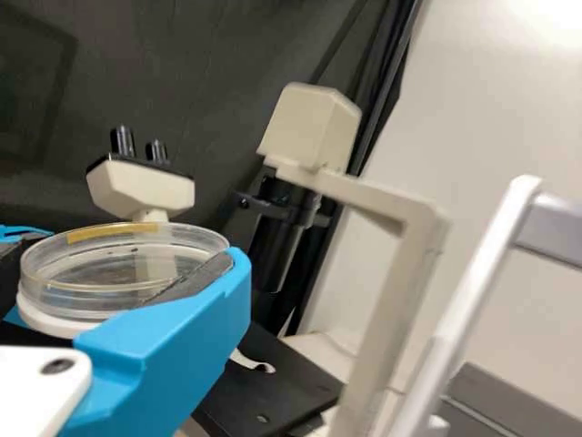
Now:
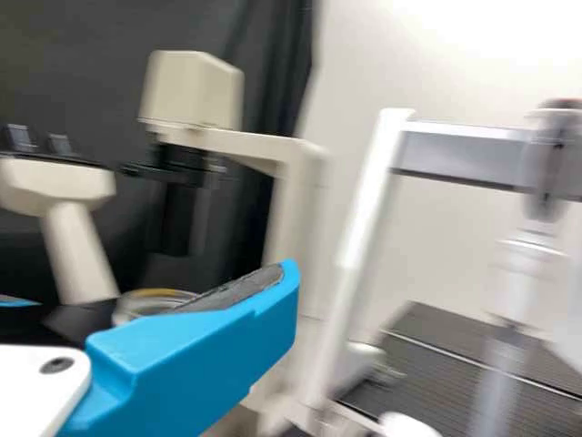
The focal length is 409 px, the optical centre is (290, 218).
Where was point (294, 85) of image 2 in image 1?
[370, 114]
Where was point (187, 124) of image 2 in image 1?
[306, 162]
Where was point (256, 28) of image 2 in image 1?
[344, 55]
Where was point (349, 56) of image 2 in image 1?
[433, 95]
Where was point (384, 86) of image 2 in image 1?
[465, 131]
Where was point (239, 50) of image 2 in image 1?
[324, 74]
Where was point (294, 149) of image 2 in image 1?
[419, 208]
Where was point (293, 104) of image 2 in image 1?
[366, 133]
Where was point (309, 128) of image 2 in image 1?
[379, 160]
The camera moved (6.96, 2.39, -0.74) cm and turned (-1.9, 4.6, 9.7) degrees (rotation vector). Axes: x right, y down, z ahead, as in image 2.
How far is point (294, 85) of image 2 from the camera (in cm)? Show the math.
Match in image 1: (370, 114)
Lens distortion: small
With the camera's turn undone = (370, 114) rotated by (1.9, -4.6, -9.7) degrees = (317, 91)
Parallax in x = 317 - 294 = 23 px
Pixels from centre = 317 - 290 = 27 px
Depth = (focal length × move right - pixels from centre × move ahead) / parallax = (409 × 6.96 - 27 × (-0.74)) / 23 = (2846.64 - (-19.98)) / 23 = 2866.62 / 23 = 124.6 cm
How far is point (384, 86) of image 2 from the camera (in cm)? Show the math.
Match in image 1: (465, 131)
Lens distortion: small
With the camera's turn undone = (465, 131) rotated by (1.9, -4.6, -9.7) degrees = (411, 94)
Parallax in x = 411 - 384 = 27 px
Pixels from centre = 411 - 290 = 121 px
Depth = (focal length × move right - pixels from centre × move ahead) / parallax = (409 × 6.96 - 121 × (-0.74)) / 27 = (2846.64 - (-89.54)) / 27 = 2936.18 / 27 = 108.7 cm
